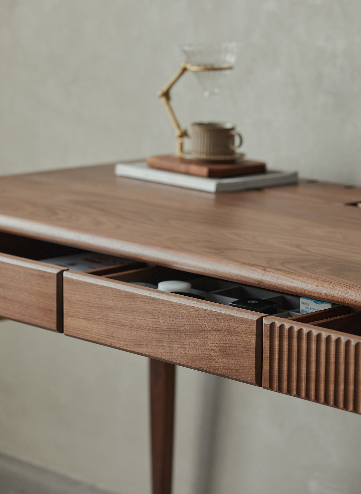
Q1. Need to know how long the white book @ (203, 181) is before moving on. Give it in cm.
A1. 34.5 cm end to end.

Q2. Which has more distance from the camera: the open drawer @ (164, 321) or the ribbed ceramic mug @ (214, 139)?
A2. The ribbed ceramic mug is further away.

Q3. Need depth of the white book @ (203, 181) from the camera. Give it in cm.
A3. That's 184.6 cm.

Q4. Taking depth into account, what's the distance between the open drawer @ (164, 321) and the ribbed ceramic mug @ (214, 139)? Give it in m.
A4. I'd say 0.666 m.

